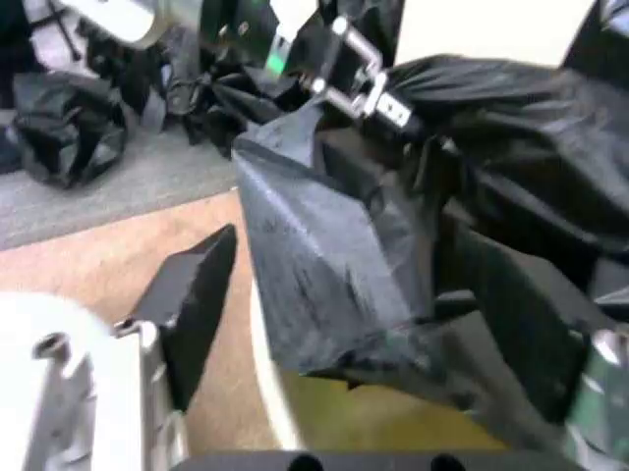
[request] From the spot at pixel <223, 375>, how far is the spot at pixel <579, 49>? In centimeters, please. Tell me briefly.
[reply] Looks like 60.5cm.
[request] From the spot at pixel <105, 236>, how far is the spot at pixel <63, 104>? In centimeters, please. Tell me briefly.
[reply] Looks like 28.3cm.
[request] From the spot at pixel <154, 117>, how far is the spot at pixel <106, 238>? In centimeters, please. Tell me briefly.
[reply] Looks like 32.6cm.
